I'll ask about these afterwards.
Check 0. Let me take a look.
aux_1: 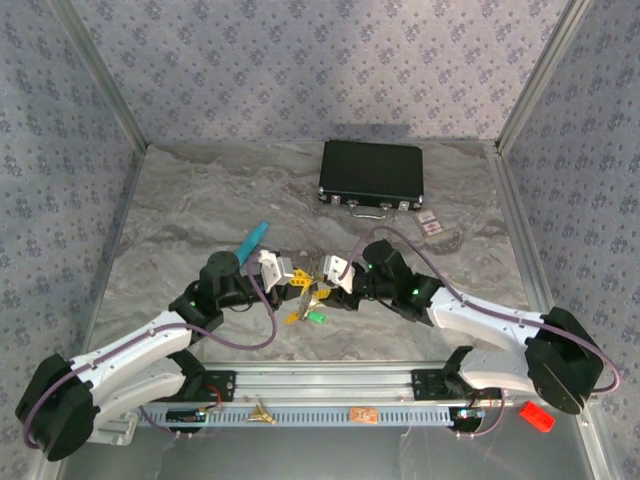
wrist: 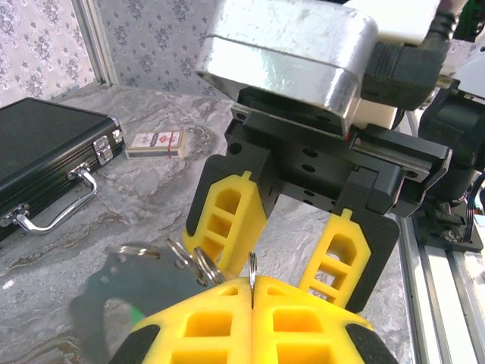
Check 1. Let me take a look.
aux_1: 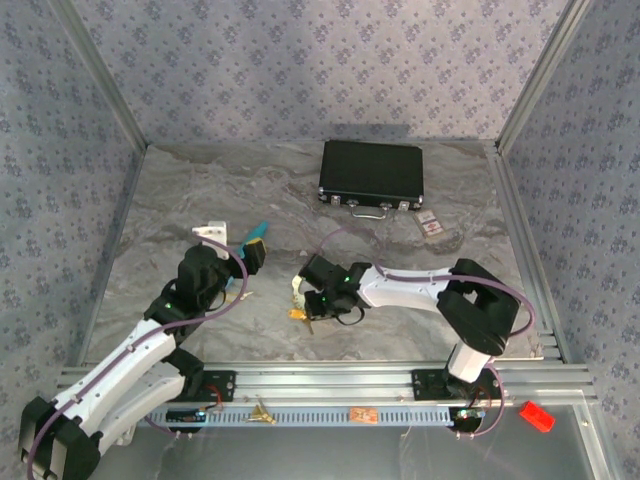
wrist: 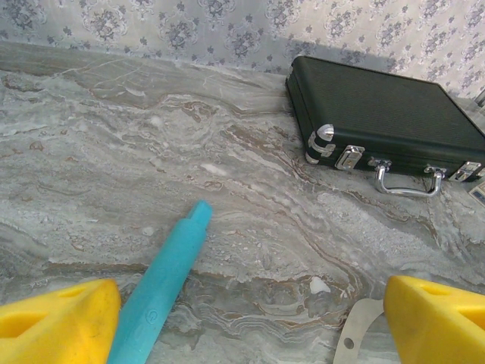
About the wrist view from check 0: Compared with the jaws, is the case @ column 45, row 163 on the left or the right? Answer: Left.
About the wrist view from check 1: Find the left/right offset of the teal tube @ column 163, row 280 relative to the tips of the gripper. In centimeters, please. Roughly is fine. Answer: 7 centimetres to the left.
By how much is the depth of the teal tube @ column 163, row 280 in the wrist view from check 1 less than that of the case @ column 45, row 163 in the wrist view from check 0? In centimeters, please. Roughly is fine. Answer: 14 centimetres.
